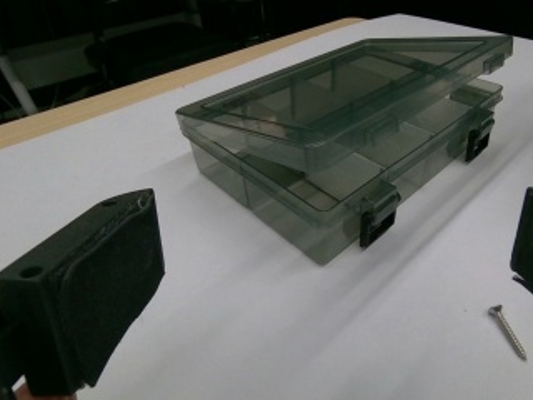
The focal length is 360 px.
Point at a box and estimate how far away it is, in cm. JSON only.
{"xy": [322, 140], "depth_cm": 14.9}
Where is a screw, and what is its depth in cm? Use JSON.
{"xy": [497, 310], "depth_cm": 16.8}
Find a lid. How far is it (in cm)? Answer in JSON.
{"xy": [317, 97], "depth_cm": 27.7}
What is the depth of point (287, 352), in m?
0.158
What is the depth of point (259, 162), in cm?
21.0
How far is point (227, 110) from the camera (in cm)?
25.2
